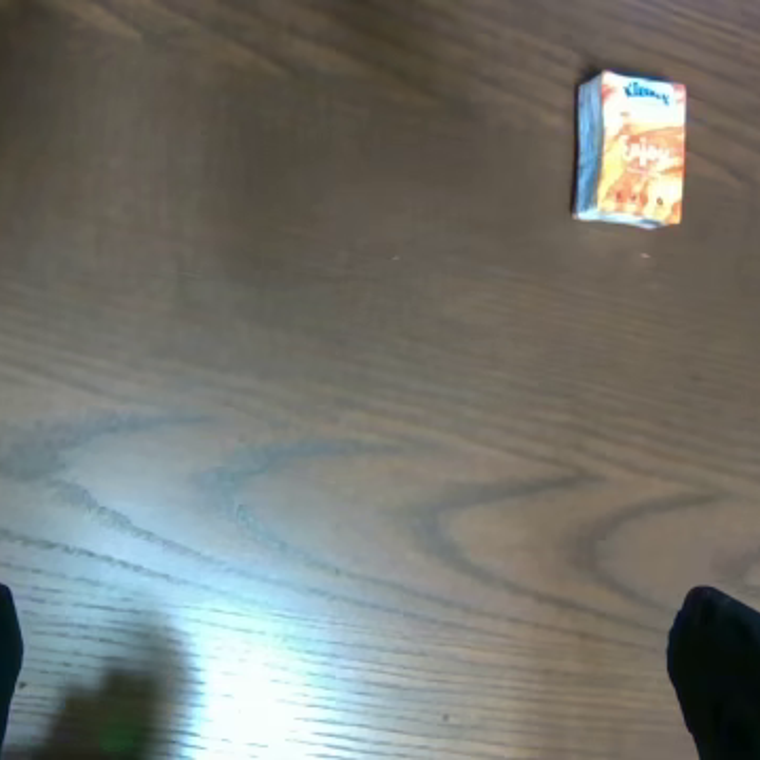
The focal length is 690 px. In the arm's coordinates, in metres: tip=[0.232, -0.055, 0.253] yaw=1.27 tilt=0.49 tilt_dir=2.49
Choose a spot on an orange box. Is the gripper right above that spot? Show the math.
Orange box: pixel (632, 146)
Where the gripper would land: (246, 445)
Error right in the image: about 0.195 m
Error up in the image: about 0.158 m
Image right, in the arm's axes = (cos(yaw), sin(yaw)) = (cos(1.27), sin(1.27)) = (0.296, 0.955)
Image up, in the arm's axes = (-sin(yaw), cos(yaw)) = (-0.955, 0.296)
Move = error right * image right + error up * image up = 0.195 * (0.296, 0.955) + 0.158 * (-0.955, 0.296) = (-0.093, 0.233) m
Goal = tip + move = (0.232, -0.055) + (-0.093, 0.233) = (0.139, 0.178) m
Length of the move = sqrt((-0.093)^2 + 0.233^2) = 0.251 m
Lined up (within 0.02 m)? 0.251 >= 0.02, so no
